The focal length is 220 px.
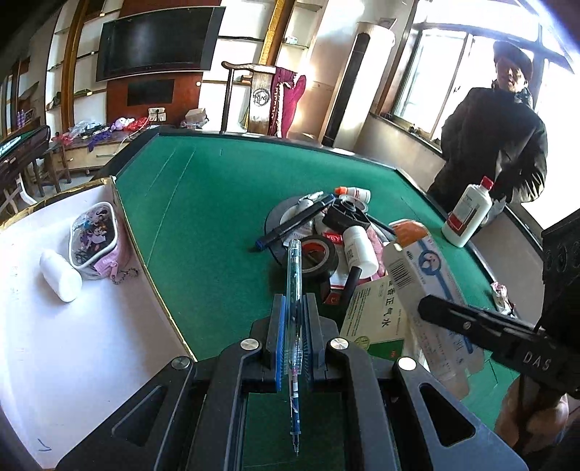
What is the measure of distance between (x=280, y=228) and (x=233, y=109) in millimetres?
2084

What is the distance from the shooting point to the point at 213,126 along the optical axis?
1.680 metres

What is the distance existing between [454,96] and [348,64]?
0.932 m

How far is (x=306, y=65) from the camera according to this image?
158.9 centimetres

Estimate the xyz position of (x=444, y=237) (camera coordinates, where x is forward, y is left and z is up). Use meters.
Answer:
(0.471, -0.393, 0.021)

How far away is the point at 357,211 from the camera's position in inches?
12.98

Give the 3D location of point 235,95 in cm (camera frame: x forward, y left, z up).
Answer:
(173.8, 52.5, 144.1)

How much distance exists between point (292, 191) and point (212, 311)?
0.947 feet

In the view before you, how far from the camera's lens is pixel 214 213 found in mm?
324

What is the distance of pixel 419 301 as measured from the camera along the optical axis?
14.7 cm

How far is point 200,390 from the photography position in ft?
0.209

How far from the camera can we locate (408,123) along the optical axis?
150.3 centimetres

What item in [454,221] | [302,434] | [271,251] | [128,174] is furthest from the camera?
[454,221]

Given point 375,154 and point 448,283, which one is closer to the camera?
point 448,283

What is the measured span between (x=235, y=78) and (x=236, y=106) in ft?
1.001

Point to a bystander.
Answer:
(497, 138)

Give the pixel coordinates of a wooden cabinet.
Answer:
[98,154]

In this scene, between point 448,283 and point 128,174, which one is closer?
point 448,283

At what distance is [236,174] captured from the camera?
1.403 feet
